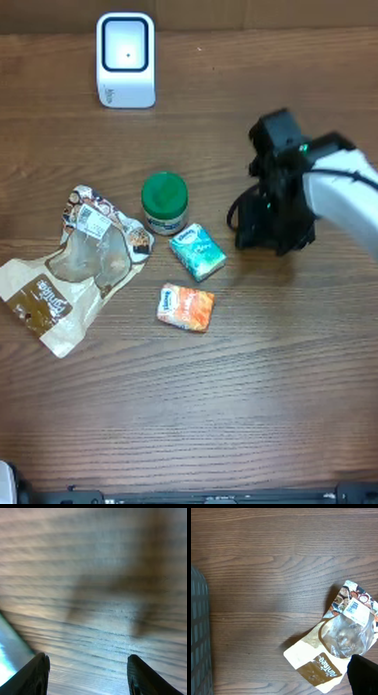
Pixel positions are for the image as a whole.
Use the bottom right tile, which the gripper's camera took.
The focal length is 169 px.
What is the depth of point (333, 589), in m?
0.368
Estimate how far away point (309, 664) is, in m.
0.329
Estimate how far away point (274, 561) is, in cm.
37.1
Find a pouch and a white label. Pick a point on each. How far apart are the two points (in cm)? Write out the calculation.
Pouch: pixel (343, 637), depth ≈ 33.5 cm
White label: pixel (357, 610), depth ≈ 31.9 cm
Gap in the image plane ≈ 5.9 cm
Depth gap = 33.5 − 31.9 = 1.6 cm
Straight-line distance = √(gap in the image plane² + depth gap²) = √(5.9² + 1.6²) = 6.1 cm
